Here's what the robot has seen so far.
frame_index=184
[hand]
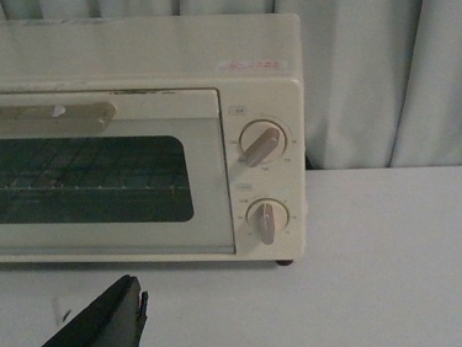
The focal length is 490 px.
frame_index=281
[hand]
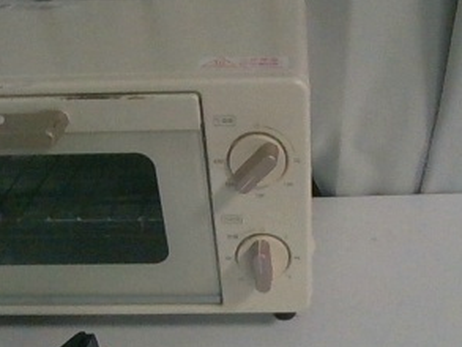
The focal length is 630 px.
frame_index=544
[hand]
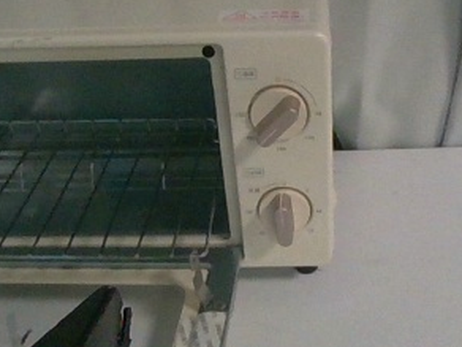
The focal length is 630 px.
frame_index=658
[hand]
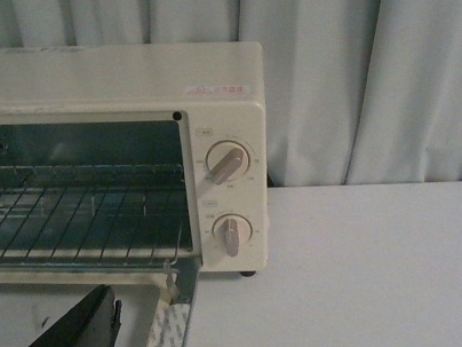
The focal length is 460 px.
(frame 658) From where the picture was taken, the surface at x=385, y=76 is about 53.7 centimetres away.
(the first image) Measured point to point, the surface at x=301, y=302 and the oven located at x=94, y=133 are 23.3 centimetres apart.
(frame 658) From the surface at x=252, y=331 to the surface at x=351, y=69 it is 33.0 centimetres.
